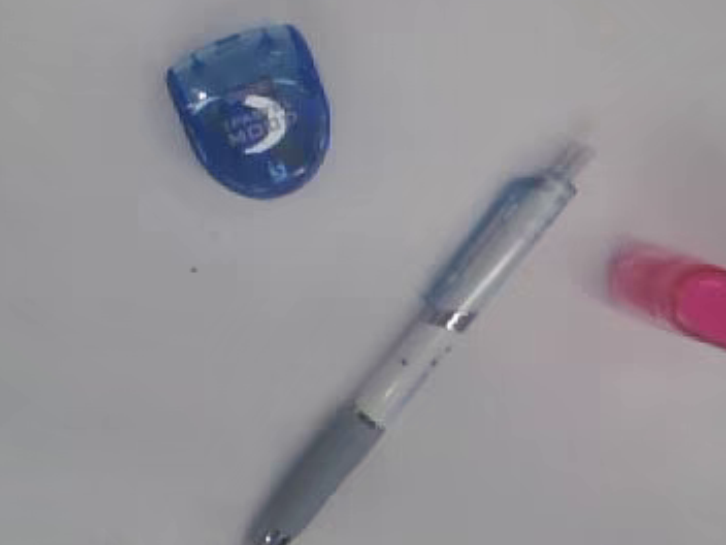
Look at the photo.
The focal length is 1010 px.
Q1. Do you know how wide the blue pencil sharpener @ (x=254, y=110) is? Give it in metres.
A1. Somewhere near 0.036 metres.

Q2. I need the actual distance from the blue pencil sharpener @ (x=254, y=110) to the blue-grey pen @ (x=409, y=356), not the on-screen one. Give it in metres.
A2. About 0.078 metres apart.

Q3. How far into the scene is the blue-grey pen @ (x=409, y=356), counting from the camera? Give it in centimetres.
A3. I'd say 27.7 centimetres.

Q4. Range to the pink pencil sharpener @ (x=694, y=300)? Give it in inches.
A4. 10.1 inches from the camera.

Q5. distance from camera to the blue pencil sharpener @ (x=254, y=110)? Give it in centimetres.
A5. It's roughly 24.7 centimetres from the lens.

